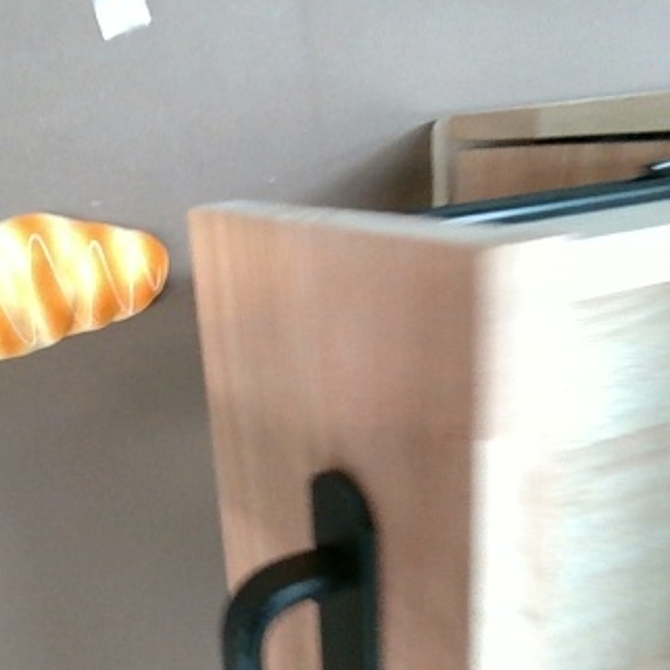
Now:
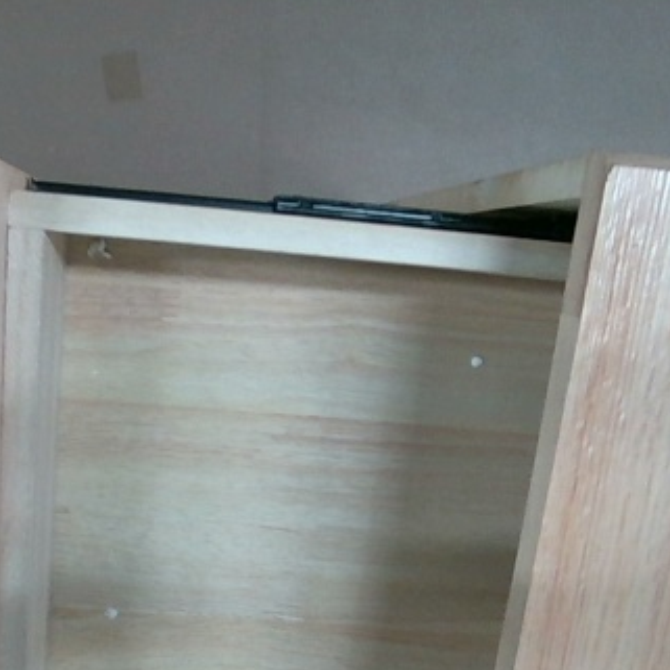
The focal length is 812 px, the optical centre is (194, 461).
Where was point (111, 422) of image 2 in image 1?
hidden
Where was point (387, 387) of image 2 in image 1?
out of view
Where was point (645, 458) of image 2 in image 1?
out of view
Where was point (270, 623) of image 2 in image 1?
out of view
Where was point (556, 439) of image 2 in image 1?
out of view
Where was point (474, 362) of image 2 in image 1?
out of view
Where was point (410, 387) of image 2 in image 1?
out of view
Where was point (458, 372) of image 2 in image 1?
out of view
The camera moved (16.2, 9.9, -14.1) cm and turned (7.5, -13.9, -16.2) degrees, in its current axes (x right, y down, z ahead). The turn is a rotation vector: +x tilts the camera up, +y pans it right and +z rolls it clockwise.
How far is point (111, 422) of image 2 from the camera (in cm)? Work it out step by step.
Same point in image 1: hidden, so can't triangulate
Depth ≈ 37.7 cm
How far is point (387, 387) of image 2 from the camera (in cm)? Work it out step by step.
Same point in image 1: out of view, so can't triangulate
Depth ≈ 37.7 cm
